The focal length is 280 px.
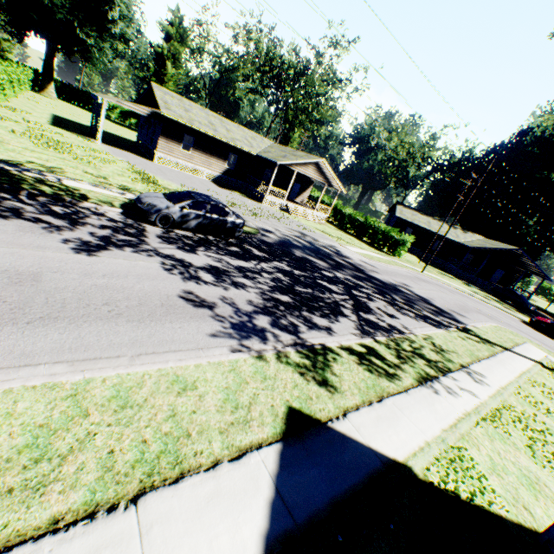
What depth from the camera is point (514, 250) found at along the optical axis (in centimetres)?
3747

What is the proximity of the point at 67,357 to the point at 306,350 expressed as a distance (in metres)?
5.18

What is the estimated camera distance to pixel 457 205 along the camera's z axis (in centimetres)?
5253

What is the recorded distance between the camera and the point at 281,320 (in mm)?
8609

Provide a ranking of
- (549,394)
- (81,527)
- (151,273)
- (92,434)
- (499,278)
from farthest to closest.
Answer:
(499,278)
(549,394)
(151,273)
(92,434)
(81,527)

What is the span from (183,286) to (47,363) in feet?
13.0

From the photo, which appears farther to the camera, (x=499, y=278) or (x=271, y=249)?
(x=499, y=278)

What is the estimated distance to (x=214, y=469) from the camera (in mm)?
3855

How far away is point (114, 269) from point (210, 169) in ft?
82.7

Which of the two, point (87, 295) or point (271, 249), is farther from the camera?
point (271, 249)

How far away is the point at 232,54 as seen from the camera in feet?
213

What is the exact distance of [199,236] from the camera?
12672 millimetres

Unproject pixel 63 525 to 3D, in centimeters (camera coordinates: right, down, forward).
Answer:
(-217, 253, 282)

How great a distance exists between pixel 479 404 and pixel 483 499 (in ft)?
12.6

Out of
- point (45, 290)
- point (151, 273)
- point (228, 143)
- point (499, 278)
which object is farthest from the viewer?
point (499, 278)

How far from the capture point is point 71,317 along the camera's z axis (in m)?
5.46

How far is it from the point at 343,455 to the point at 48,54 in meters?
67.1

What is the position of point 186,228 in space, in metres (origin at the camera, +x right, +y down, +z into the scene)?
(-4.04, -2.18, 12.37)

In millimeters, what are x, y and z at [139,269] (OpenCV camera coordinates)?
(-3986, -214, 8047)

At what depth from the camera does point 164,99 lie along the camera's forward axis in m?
26.2

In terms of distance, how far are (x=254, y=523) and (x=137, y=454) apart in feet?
5.70

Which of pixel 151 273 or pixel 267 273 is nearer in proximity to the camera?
pixel 151 273

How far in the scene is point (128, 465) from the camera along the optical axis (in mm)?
3502
